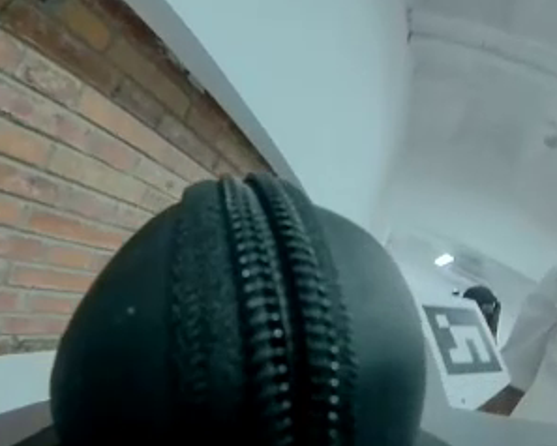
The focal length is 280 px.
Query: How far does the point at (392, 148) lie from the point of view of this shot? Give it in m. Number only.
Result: 2.602
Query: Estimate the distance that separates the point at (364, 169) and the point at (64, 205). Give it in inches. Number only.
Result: 67.5
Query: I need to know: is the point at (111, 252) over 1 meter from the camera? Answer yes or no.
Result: no
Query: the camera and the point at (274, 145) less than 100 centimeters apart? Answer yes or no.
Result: yes
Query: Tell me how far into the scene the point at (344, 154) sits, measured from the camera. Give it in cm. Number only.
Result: 134.0
